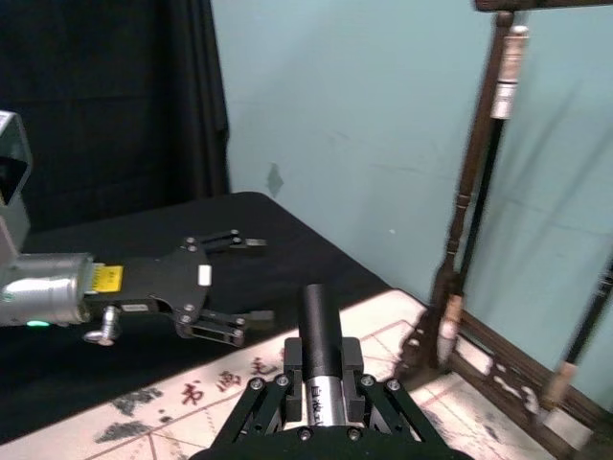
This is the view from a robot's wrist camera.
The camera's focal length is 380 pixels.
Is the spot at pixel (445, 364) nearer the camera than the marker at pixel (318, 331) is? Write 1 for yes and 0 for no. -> 0
